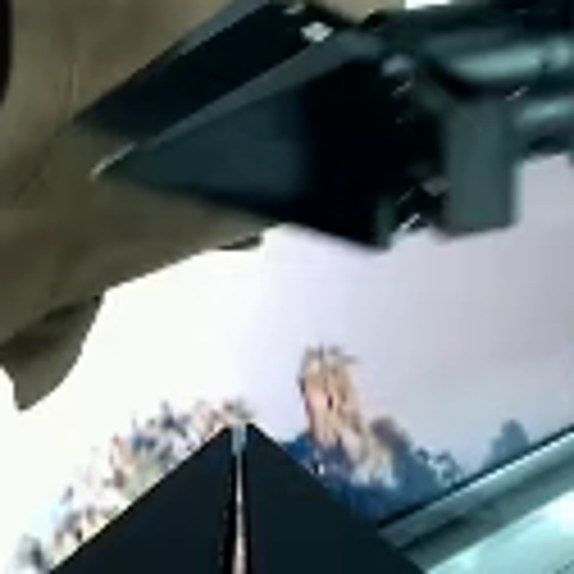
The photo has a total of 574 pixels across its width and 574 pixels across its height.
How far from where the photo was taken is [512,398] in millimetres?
637

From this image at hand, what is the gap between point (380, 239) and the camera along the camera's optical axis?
0.311m

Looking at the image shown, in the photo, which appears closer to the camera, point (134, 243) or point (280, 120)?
point (280, 120)

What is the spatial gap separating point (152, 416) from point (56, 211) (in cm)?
10.6

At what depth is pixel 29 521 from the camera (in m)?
0.434

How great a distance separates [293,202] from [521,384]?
37.2 centimetres

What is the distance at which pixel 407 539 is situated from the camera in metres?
0.577

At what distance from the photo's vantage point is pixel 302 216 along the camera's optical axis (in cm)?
30.8

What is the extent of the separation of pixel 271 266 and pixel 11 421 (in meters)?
0.151

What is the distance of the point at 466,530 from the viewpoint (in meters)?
0.604

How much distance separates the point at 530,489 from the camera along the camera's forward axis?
64.2 cm

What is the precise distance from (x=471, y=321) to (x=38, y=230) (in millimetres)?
286

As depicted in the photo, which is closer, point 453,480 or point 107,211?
point 107,211

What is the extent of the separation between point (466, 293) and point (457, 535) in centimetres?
13.3

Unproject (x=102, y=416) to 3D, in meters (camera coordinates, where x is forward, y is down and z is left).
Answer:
(0.459, 0.055, 0.078)

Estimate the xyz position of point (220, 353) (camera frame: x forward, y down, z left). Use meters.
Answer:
(0.502, 0.030, 0.030)

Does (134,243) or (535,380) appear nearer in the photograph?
(134,243)

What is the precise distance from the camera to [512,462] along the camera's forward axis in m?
0.637

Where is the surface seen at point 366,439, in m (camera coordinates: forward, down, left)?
(0.559, 0.078, -0.040)

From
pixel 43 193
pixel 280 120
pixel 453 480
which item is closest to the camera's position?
pixel 280 120

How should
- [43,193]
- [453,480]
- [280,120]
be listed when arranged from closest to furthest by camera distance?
[280,120] < [43,193] < [453,480]

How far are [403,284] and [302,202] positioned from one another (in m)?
0.284

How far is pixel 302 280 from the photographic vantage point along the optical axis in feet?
1.760
